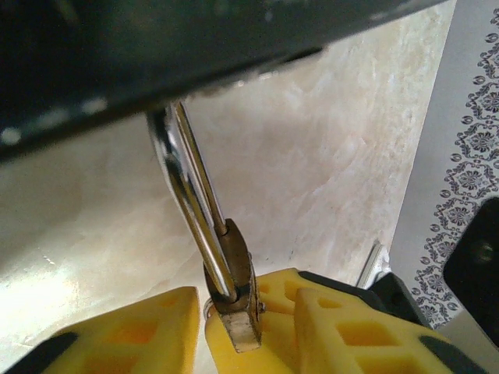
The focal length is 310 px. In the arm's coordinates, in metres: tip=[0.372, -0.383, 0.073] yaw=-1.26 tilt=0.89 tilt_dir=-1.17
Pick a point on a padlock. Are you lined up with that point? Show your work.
Padlock: at (236, 265)
Where the gripper would land, going straight down: (143, 240)
Offset right in the picture ≈ -0.005 m (as if seen from straight overhead; perspective puts the point's pixel right of the landing spot)
Offset up in the picture ≈ 0.016 m (as if seen from straight overhead; perspective puts the point's pixel below the landing spot)
Picture right, in the arm's axes = (cos(yaw), sin(yaw)) = (cos(-1.26), sin(-1.26)) = (0.306, -0.952)
Picture up, in the arm's axes = (-sin(yaw), cos(yaw)) = (0.952, 0.306)
Move = offset right × picture right + offset up × picture up = -0.005 × (0.306, -0.952) + 0.016 × (0.952, 0.306) = (0.014, 0.010) m
New position = tip + move = (0.372, -0.383) + (0.014, 0.010) = (0.386, -0.373) m
Length of the move = √(0.014² + 0.010²) = 0.017 m
Lined up (within 0.02 m)? 0.017 < 0.02, so yes
